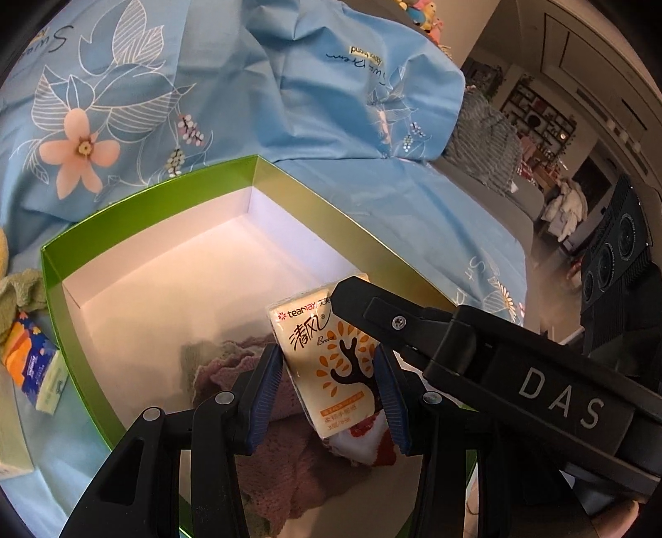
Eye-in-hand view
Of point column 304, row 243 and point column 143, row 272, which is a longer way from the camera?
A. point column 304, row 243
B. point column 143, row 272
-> A
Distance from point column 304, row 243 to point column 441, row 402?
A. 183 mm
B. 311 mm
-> A
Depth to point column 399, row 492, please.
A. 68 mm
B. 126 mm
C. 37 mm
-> B
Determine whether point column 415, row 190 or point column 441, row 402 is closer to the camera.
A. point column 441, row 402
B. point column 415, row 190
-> A
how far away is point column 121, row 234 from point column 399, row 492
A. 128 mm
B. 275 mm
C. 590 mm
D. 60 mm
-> B
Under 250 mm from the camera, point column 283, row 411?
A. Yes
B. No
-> A
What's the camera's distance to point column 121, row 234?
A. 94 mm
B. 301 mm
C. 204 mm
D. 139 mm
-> D
